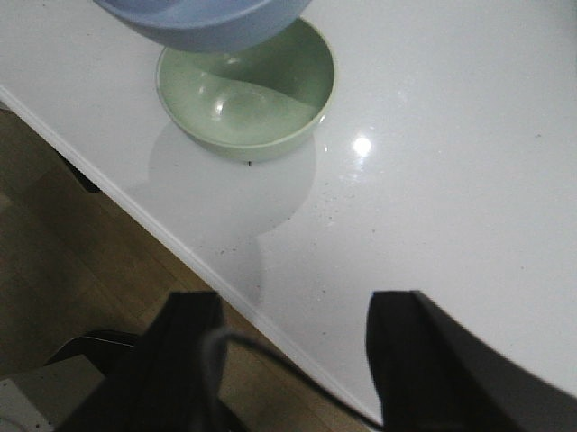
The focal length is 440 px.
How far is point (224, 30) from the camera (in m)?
0.214
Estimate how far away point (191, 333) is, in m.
0.089
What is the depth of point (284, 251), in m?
0.332
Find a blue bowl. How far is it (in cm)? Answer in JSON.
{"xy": [201, 26], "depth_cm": 20.8}
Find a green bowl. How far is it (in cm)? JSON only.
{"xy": [251, 103], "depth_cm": 37.5}
